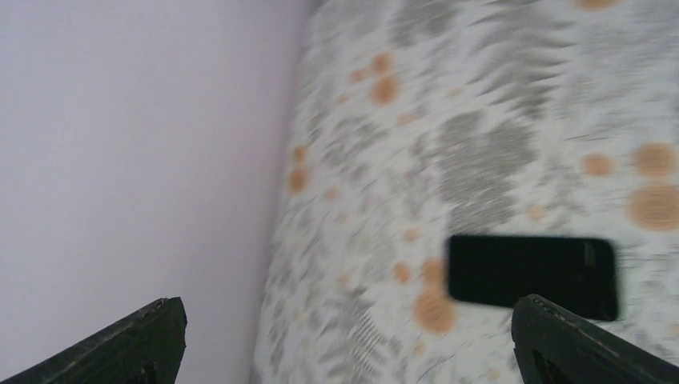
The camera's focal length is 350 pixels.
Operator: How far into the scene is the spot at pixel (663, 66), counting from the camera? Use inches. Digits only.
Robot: 11.7
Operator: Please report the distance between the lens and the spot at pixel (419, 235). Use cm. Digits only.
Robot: 39.9
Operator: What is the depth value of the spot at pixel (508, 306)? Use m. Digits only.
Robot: 0.330
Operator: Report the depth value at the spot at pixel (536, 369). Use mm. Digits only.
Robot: 83
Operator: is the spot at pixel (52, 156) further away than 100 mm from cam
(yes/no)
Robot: yes
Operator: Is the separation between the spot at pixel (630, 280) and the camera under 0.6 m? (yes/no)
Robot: yes
